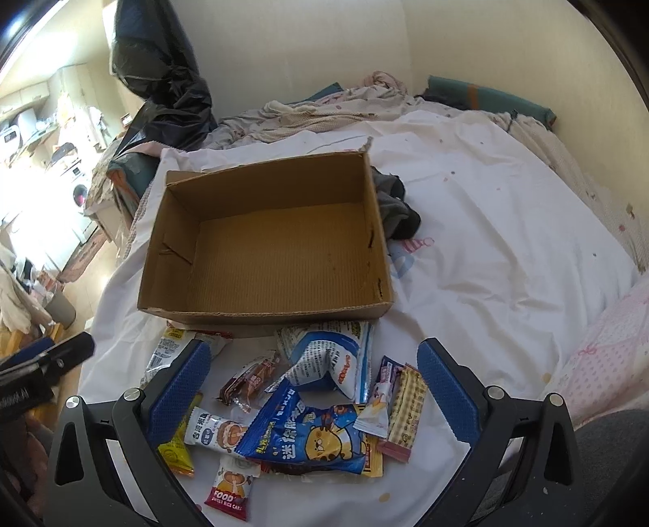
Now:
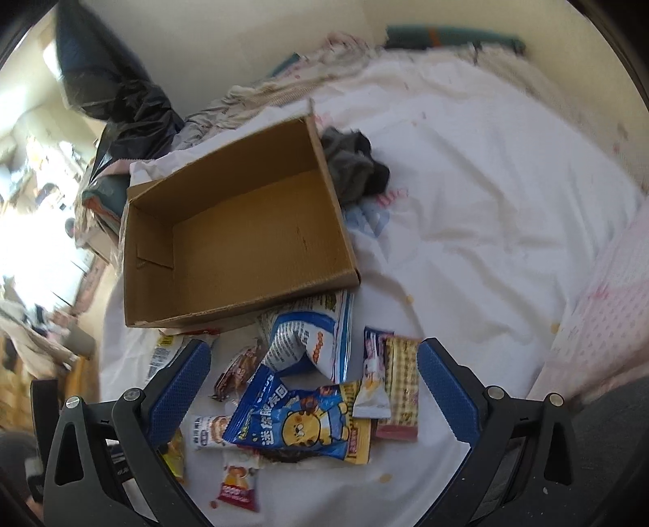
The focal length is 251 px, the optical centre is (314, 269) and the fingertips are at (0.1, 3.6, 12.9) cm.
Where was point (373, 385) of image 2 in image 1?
[379, 405]
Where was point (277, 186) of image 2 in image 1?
[316, 210]
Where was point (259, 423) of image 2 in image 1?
[280, 437]
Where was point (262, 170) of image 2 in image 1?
[308, 191]
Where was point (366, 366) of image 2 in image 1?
[376, 388]
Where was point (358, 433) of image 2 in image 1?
[371, 450]
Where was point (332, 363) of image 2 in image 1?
[354, 385]
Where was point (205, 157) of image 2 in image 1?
[256, 164]
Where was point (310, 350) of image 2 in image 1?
[337, 369]
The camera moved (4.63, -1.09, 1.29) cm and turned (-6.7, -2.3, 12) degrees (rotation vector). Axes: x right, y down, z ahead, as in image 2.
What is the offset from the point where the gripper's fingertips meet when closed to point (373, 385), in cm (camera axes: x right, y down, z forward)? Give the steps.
Match in image 1: (379, 405)
Lens distortion: too large to triangulate
Depth ≈ 18.4 cm
Right of the camera ≈ 4.7 cm
Down from the camera ≈ 9.3 cm
Offset = (right, down, depth) − fingertips = (4.7, 9.3, 18.4) − (0.1, 3.6, 12.9) = (4.6, 5.7, 5.5) cm
Between the fingers? no
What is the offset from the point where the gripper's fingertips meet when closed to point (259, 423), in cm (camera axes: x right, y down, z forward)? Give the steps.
Match in image 1: (280, 437)
Lens distortion: too large to triangulate
Depth ≈ 17.0 cm
Right of the camera ≈ -4.4 cm
Down from the camera ≈ 12.3 cm
Offset = (right, down, depth) − fingertips = (-4.4, 12.3, 17.0) − (0.1, 3.6, 12.9) = (-4.5, 8.7, 4.1) cm
Between the fingers? no
